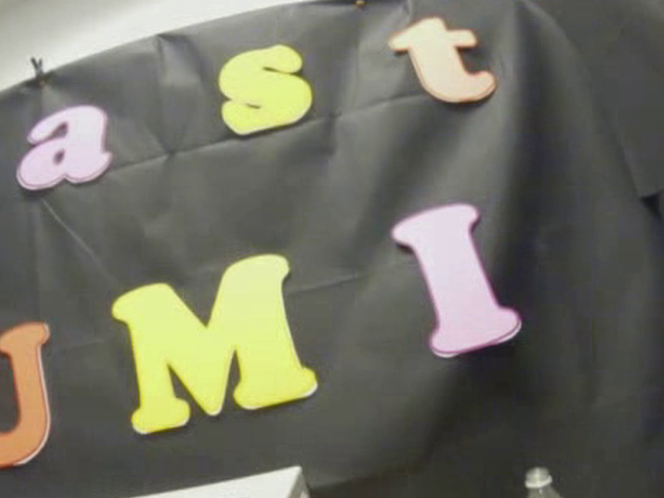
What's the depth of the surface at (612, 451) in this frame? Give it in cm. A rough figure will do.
75 cm.

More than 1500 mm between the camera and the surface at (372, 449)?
No.

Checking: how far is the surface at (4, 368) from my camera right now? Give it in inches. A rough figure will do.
34 in.

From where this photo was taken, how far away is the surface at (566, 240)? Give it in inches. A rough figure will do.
35 in.

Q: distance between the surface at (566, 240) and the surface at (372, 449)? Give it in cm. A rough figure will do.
54 cm.

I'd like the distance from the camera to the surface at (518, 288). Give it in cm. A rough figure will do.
87 cm.

